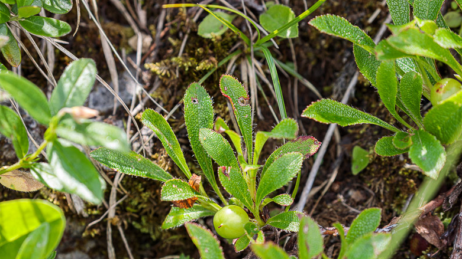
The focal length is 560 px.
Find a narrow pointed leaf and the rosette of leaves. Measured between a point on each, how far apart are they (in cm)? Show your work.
Narrow pointed leaf: at (342, 114), depth: about 15.8 cm
Rosette of leaves: at (221, 161), depth: about 15.8 cm
Offset in the image plane: about 3.6 cm
Depth offset = 15.8 - 15.8 = 0.0 cm
Straight-line distance = sqrt(offset in the image plane^2 + depth offset^2) = sqrt(3.6^2 + 0.0^2) = 3.6 cm
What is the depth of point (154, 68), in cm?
19.4
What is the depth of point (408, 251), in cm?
18.3
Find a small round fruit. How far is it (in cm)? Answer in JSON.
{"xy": [230, 222], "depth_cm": 15.6}
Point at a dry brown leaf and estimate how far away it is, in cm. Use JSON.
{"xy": [20, 181], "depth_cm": 16.0}
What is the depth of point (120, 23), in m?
0.208
